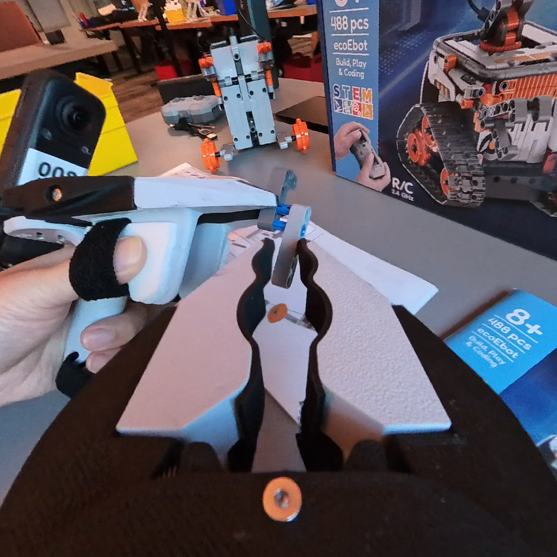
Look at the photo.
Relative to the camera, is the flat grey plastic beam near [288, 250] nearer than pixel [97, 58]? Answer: Yes.
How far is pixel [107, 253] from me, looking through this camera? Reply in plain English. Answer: The camera depth at pixel [107, 253] is 15.2 cm.
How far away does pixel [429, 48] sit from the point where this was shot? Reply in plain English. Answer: The range from the camera to pixel [429, 48] is 20.2 cm.
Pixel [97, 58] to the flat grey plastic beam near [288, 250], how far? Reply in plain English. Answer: Pixel [97, 58] and the flat grey plastic beam near [288, 250] are 187.7 cm apart.
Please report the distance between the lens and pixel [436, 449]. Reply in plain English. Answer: Pixel [436, 449] is at a depth of 6.0 cm.
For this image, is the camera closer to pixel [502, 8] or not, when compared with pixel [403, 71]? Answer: Yes.
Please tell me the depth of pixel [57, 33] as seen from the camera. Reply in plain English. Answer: The depth of pixel [57, 33] is 184.6 cm.
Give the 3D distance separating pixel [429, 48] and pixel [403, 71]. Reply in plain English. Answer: The estimated distance from pixel [403, 71] to pixel [429, 48] is 2.4 cm.
